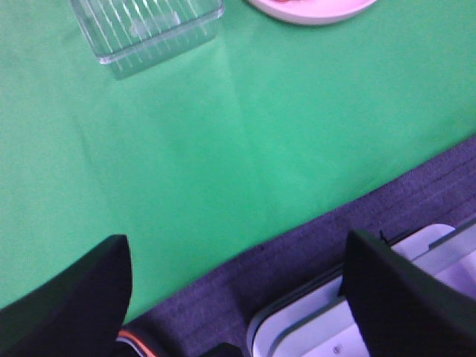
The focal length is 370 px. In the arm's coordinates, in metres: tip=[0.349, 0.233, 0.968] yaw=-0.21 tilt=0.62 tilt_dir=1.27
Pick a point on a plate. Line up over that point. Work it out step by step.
Plate: pixel (311, 15)
Where the gripper would land: (214, 257)
Error right in the picture ≈ 0.097 m
Error up in the picture ≈ 0.250 m
Picture right, in the arm's axes = (cos(yaw), sin(yaw)) = (cos(-0.21), sin(-0.21)) = (0.978, -0.208)
Picture up, in the arm's axes = (-sin(yaw), cos(yaw)) = (0.208, 0.978)
Move = error right × picture right + error up × picture up = 0.097 × (0.978, -0.208) + 0.250 × (0.208, 0.978) = (0.147, 0.224) m
Goal = tip + move = (0.349, 0.233) + (0.147, 0.224) = (0.496, 0.457) m
Distance to move = √(0.147² + 0.224²) = 0.268 m
Lined up already (within 0.02 m)? 0.268 ≥ 0.02, so no
